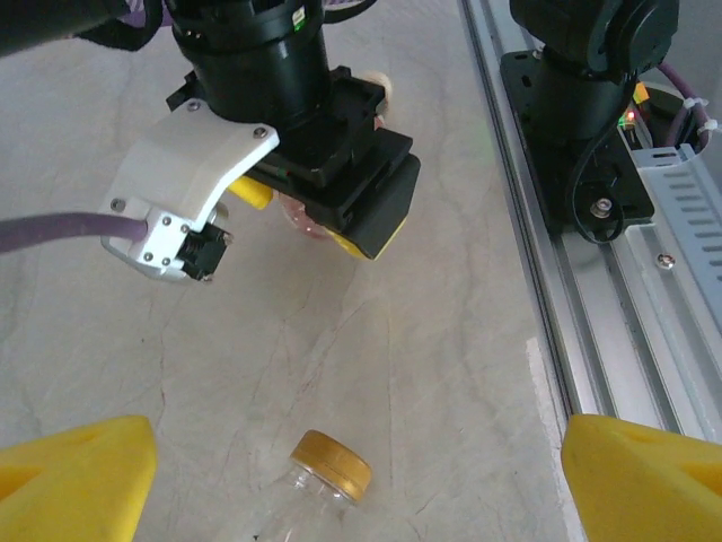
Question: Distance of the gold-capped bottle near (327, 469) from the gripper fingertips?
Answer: Roughly 4.9 inches.

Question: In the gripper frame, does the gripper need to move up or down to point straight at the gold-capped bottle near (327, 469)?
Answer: Down.

